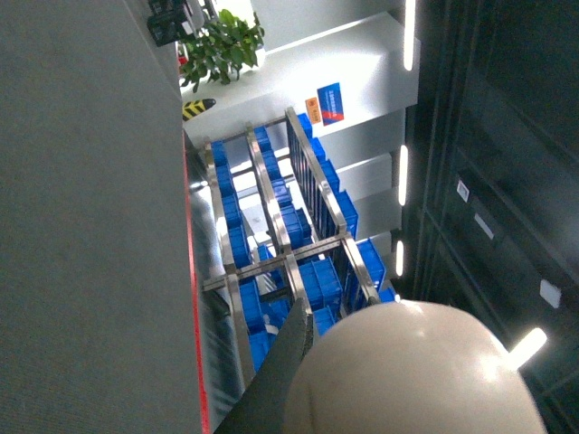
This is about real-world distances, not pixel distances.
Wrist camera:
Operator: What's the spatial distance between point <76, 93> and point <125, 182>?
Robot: about 15.5 centimetres
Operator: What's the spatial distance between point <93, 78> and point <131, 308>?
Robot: about 42.5 centimetres
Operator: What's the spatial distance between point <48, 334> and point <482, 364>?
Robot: about 38.9 centimetres
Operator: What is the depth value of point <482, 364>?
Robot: about 8.2 centimetres
